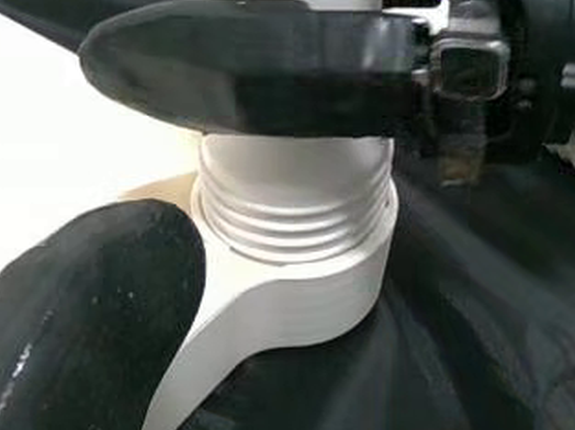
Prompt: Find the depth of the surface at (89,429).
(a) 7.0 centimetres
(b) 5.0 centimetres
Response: (a) 7.0 centimetres

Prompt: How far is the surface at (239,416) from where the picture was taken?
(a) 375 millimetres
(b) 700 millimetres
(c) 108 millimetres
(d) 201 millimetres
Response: (d) 201 millimetres

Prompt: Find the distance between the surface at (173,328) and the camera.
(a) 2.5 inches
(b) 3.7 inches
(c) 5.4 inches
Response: (b) 3.7 inches

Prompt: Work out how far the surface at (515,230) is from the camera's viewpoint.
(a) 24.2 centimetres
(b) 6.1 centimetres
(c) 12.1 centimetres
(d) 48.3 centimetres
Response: (a) 24.2 centimetres

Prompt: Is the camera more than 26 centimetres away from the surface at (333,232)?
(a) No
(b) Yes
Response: (a) No

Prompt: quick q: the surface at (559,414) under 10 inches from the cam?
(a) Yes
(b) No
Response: (a) Yes

